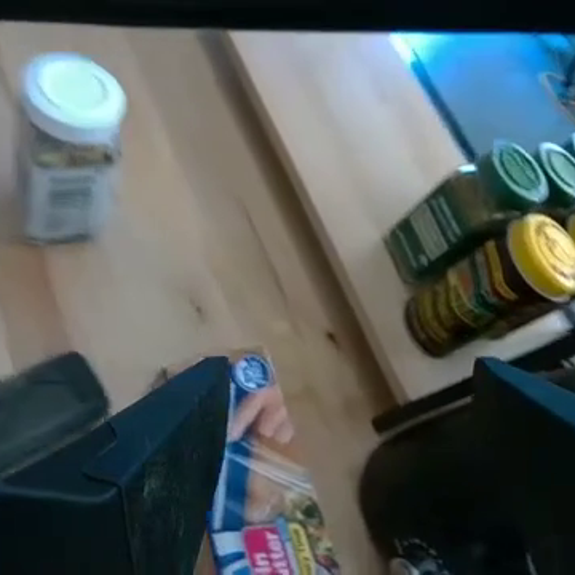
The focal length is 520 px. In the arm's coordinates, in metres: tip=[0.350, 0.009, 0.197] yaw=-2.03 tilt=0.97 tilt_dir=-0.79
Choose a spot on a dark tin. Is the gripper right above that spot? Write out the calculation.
Dark tin: at (24, 419)
Going straight down, the gripper lands at: (151, 506)
Offset right in the picture ≈ -0.067 m
Offset up in the picture ≈ 0.016 m
Picture right, in the arm's axes = (cos(yaw), sin(yaw)) = (cos(-2.03), sin(-2.03)) = (-0.443, -0.896)
Picture up, in the arm's axes = (-sin(yaw), cos(yaw)) = (0.896, -0.443)
Move = offset right × picture right + offset up × picture up = -0.067 × (-0.443, -0.896) + 0.016 × (0.896, -0.443) = (0.044, 0.053) m
New position = tip + move = (0.350, 0.009) + (0.044, 0.053) = (0.394, 0.062) m
Distance to move = √(0.044² + 0.053²) = 0.069 m
Lined up (within 0.02 m)? 0.069 ≥ 0.02, so no
